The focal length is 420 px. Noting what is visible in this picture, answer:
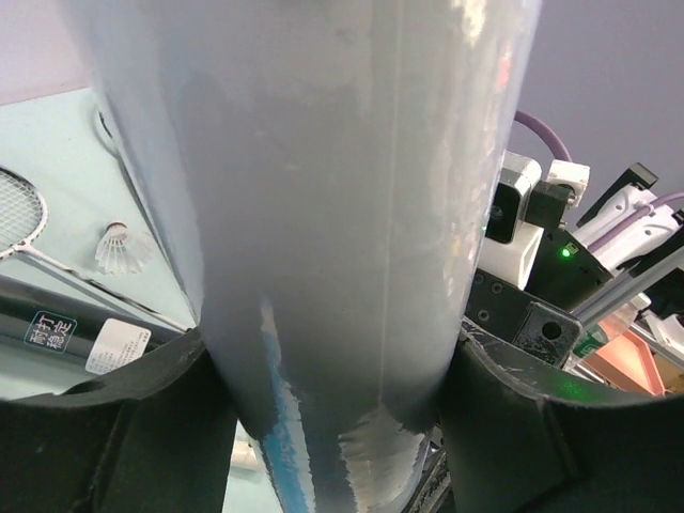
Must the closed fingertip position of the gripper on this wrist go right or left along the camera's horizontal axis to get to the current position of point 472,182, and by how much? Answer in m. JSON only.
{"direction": "right", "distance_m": 0.022}

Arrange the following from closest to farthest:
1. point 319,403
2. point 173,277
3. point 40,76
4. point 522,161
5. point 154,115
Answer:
point 154,115
point 319,403
point 522,161
point 173,277
point 40,76

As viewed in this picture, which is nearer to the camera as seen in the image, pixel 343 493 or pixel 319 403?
pixel 319 403

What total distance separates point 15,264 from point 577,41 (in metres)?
0.78

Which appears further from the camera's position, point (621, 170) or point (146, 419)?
point (621, 170)

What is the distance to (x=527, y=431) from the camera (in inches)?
2.56

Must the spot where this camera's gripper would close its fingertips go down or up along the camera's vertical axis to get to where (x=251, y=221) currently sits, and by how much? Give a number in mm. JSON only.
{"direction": "up", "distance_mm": 23}

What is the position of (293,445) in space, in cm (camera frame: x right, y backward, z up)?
(-1.3, -10.6, -4.7)

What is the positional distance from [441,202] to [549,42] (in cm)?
68.2

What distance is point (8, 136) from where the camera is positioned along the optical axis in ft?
1.95

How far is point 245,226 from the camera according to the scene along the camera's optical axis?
0.06 m

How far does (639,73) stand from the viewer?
1.916 ft

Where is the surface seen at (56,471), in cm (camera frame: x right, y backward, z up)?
(-3.5, -5.0, -2.6)

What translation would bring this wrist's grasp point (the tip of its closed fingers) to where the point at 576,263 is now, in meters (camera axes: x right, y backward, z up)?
(0.144, -0.107, 0.015)

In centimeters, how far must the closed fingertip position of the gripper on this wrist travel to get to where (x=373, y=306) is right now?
7.9

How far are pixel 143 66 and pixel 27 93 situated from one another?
0.83 m

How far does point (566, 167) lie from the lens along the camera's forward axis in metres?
0.20

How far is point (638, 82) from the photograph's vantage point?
59.0cm

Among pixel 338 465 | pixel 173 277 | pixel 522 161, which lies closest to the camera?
pixel 338 465

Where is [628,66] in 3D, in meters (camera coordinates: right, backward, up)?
(0.401, -0.585, 0.273)

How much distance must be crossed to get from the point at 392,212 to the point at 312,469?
0.283ft

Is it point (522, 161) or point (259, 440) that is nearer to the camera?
point (259, 440)

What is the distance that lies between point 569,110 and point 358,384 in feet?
2.29

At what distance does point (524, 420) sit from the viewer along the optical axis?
0.217 feet

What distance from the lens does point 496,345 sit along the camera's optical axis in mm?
99

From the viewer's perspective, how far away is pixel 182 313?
0.53m

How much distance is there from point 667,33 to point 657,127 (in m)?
0.12
